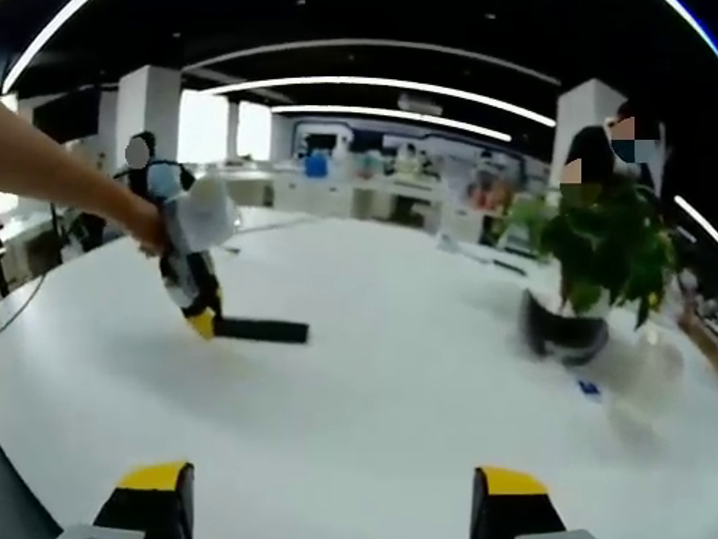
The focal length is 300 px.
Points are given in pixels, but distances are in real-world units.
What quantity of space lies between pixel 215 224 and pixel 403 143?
4.826m

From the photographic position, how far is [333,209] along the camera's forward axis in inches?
107.35

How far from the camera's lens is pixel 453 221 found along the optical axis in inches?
101.38

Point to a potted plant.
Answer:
(602, 260)

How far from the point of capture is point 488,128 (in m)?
4.350

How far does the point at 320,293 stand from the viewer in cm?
51.7

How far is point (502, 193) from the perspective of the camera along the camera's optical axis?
2580 mm

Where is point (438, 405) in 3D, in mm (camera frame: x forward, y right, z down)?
(298, 88, 143)

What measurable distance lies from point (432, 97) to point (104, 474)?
5.455 meters

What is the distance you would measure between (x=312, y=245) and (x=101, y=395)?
605mm

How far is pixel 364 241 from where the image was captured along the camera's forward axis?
86.9 cm

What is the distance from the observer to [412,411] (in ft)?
0.937

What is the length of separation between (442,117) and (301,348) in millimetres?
5129

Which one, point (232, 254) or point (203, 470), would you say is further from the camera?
point (232, 254)

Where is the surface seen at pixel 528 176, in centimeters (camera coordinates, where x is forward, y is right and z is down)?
(399.7, 258.0, -150.4)

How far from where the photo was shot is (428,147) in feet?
14.710

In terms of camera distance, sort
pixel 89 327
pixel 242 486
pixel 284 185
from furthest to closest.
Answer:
pixel 284 185
pixel 89 327
pixel 242 486

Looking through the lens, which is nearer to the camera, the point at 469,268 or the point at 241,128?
the point at 469,268
